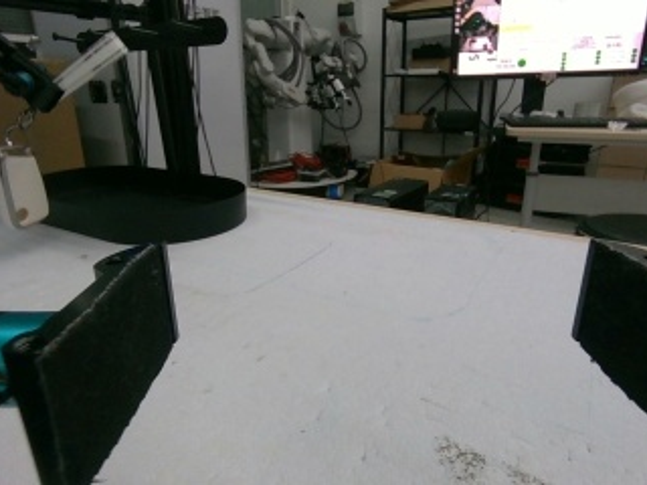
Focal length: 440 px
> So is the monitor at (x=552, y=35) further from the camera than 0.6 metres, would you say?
yes
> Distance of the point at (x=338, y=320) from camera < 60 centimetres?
yes
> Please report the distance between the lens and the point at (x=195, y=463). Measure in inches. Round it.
6 inches
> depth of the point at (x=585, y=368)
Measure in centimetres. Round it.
21 centimetres
